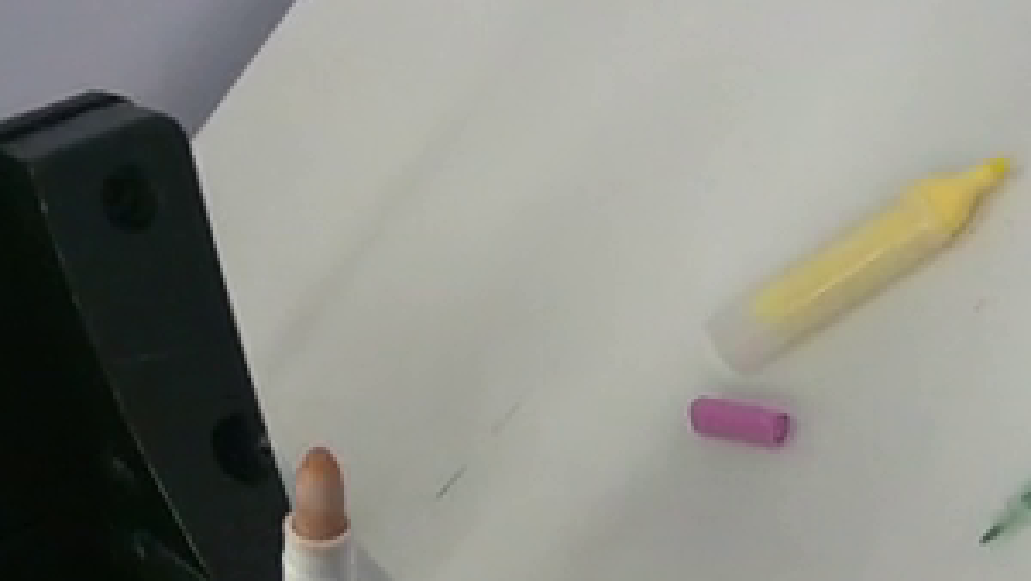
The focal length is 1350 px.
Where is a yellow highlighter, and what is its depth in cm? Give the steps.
Position in the image: (929, 214)
Edge pixels: (719, 353), (1010, 163)
Size in pixels = sqrt((1010 - 719)**2 + (353 - 163)**2) = 348 px
Actual size ~ 10.4 cm
Depth = focal length * actual size / size in pixels = 1350 * 10.4 / 348 = 40.3 cm
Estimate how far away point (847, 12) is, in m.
0.475
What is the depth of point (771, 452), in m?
0.432
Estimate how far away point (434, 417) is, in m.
0.527
